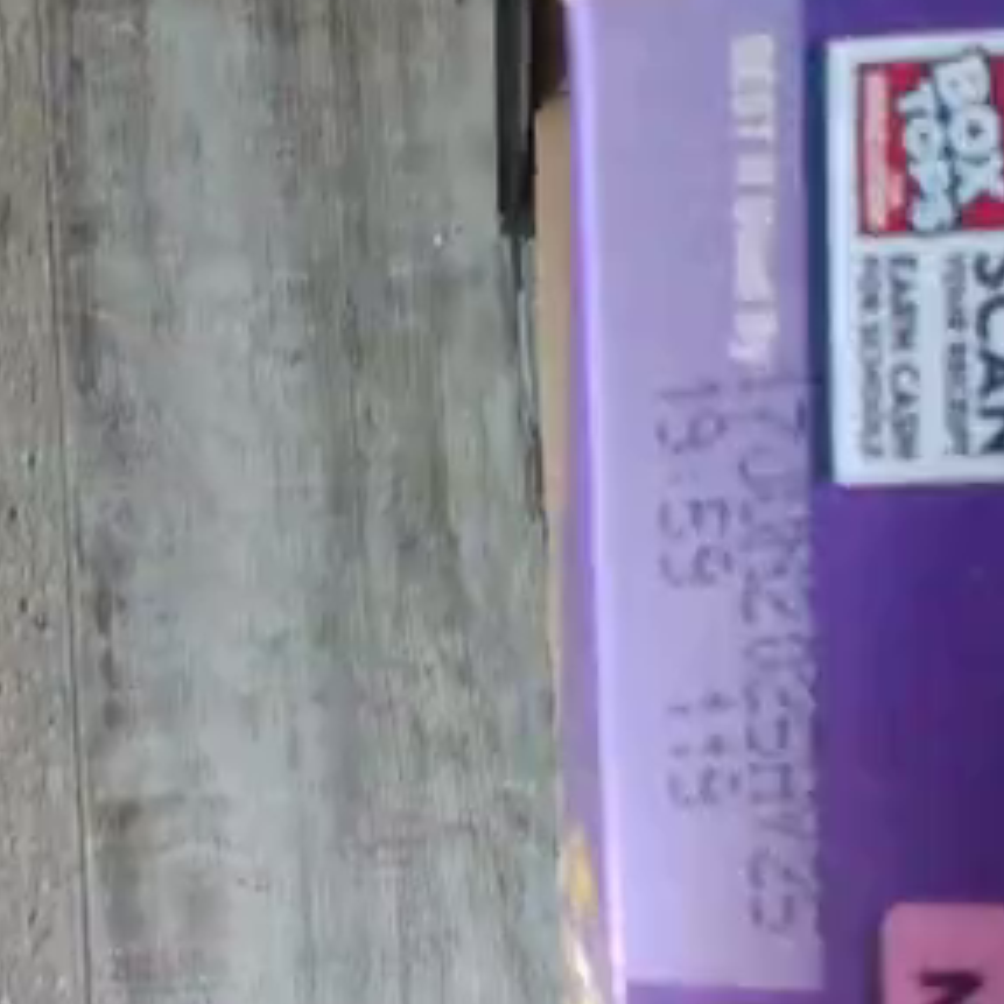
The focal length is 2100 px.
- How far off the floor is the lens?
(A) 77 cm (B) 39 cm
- B
